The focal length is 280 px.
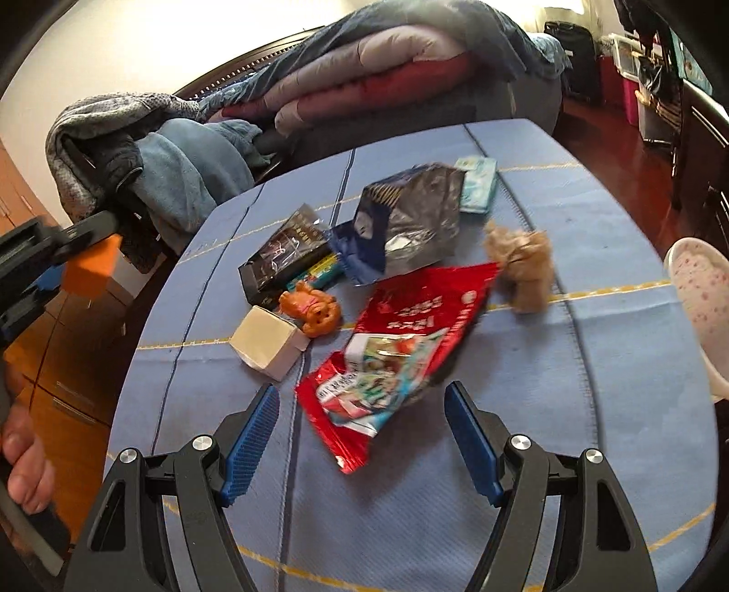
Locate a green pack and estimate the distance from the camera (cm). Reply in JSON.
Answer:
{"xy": [476, 185], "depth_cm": 19.9}

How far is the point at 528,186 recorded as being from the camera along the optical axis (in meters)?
0.195

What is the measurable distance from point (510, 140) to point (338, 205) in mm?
223

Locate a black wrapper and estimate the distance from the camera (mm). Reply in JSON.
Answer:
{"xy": [283, 255], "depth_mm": 213}

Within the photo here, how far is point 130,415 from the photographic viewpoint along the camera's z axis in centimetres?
22.7

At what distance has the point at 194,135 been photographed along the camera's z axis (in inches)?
20.18

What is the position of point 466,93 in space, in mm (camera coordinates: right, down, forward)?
(183, -379, 345)

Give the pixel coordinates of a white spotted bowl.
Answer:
(702, 292)

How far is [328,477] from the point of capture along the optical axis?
0.427 feet

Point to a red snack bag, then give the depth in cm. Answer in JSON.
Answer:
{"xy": [401, 337], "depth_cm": 14.1}

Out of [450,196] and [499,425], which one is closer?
[499,425]

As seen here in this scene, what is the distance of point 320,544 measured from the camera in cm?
10.8

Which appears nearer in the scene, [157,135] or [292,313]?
[292,313]

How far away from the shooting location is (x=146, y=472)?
57mm

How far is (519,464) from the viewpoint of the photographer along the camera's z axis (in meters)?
0.061

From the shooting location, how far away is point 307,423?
153 mm

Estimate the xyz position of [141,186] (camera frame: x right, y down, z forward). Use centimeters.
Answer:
(-50.5, -29.4, 44.8)

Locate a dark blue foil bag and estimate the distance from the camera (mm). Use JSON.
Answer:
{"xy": [406, 219], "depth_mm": 140}

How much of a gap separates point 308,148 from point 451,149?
0.524 metres

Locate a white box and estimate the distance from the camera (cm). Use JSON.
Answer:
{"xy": [269, 342], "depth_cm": 17.5}

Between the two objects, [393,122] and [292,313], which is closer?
[292,313]

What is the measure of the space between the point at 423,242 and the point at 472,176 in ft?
0.393

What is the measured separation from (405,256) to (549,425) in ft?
0.375
